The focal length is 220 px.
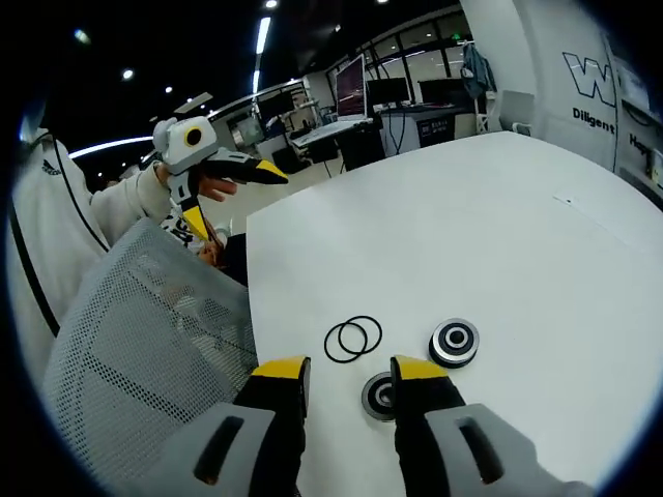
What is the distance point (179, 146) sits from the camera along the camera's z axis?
0.193 meters

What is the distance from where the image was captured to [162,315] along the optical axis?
0.160m

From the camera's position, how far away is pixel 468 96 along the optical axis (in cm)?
159.3

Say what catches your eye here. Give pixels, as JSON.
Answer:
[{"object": "mesh chair", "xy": [136, 331]}]

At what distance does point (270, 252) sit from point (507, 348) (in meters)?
0.362

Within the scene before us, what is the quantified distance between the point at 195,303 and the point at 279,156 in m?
3.824

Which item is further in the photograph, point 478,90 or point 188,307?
point 478,90

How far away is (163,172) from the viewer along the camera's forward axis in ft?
0.735

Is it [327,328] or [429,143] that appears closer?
[327,328]

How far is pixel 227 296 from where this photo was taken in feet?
0.881

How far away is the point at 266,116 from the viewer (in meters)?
2.887

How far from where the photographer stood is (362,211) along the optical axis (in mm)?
387

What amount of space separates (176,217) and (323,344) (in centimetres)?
85.7

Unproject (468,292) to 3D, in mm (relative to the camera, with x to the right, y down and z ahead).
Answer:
(136, 40, 203)

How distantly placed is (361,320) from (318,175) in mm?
3078

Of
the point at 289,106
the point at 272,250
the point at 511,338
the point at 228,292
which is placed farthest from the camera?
the point at 289,106

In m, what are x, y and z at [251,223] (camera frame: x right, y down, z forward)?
(-0.214, -0.075, 0.491)

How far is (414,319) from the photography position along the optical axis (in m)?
0.201
